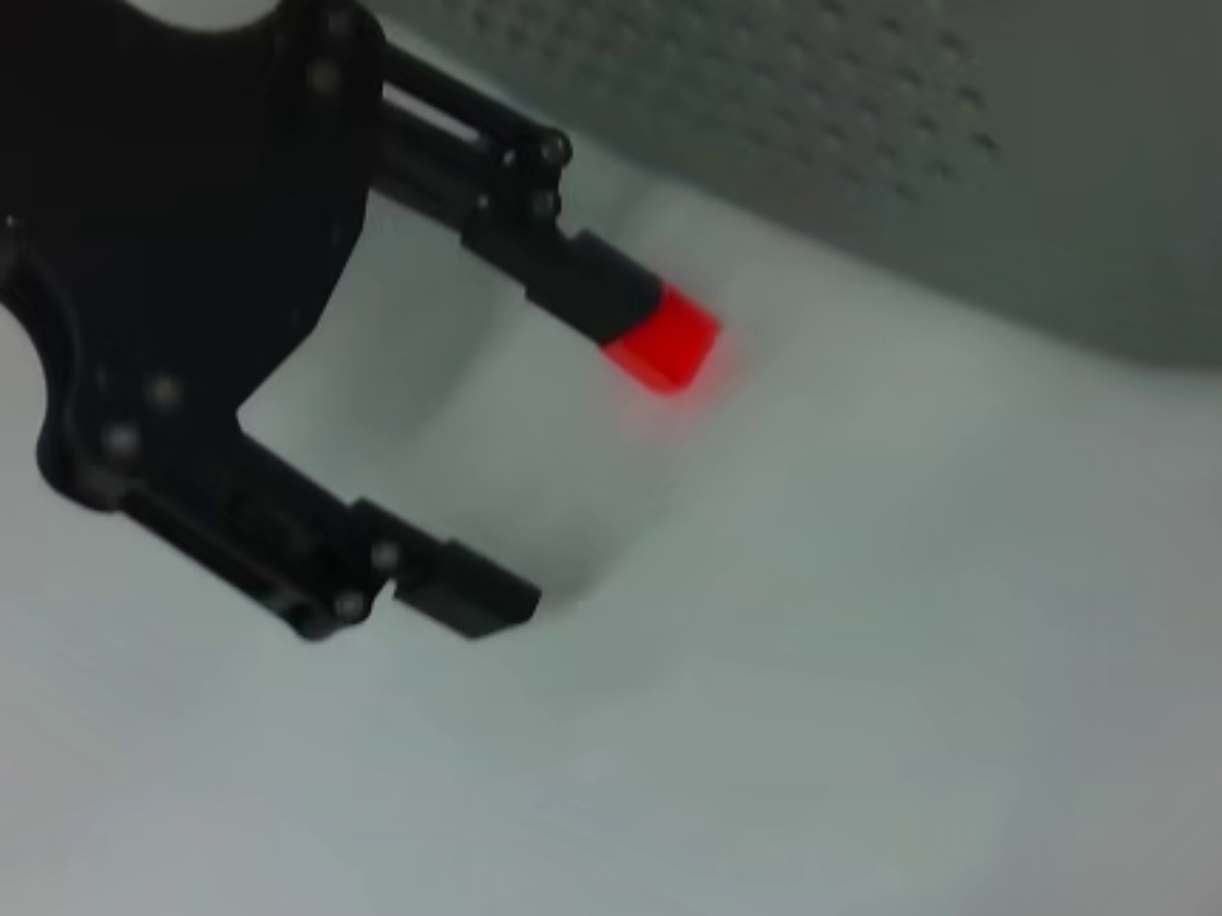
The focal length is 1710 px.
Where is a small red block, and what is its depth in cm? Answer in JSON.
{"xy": [667, 344], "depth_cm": 31.4}
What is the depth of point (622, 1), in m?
0.28
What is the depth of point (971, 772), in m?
0.26
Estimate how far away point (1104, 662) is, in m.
0.26
